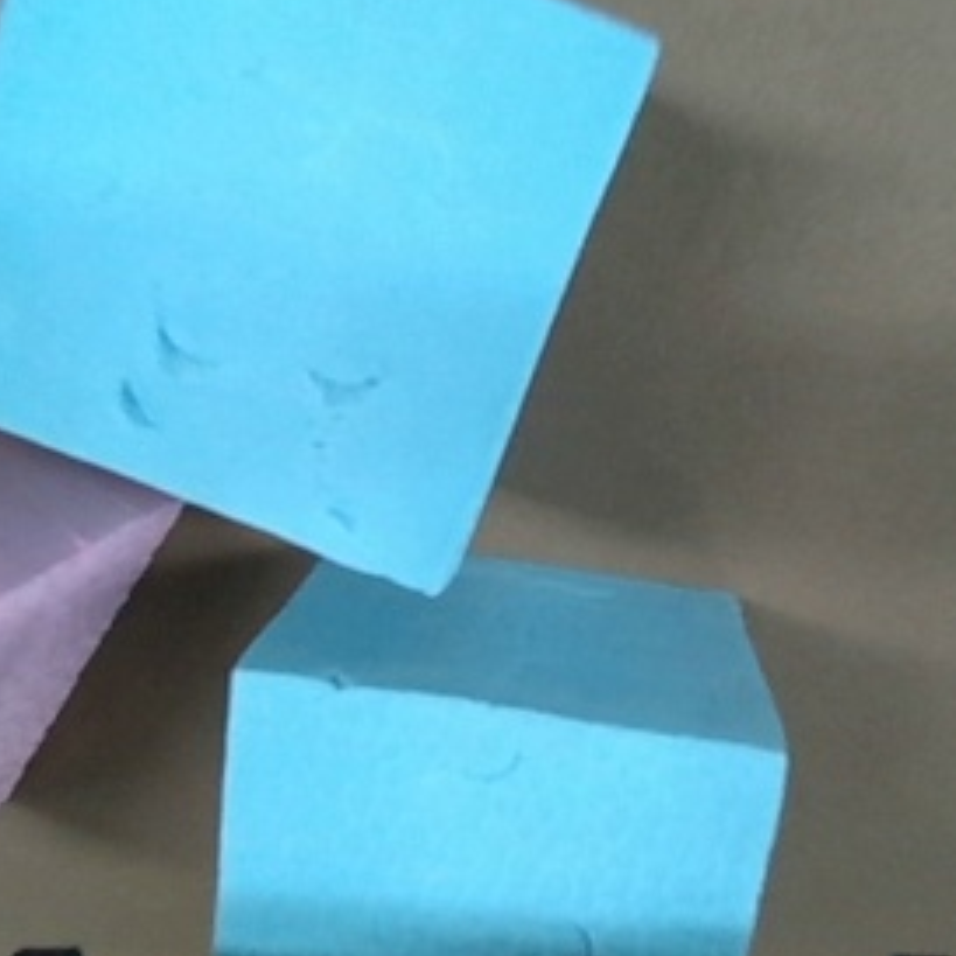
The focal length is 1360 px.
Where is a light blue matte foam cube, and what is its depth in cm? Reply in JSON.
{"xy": [502, 793], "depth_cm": 13.9}
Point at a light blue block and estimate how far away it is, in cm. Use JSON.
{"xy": [285, 173], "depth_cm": 13.1}
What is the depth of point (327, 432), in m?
0.14
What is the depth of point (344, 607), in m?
0.17
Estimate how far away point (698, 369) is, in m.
0.20
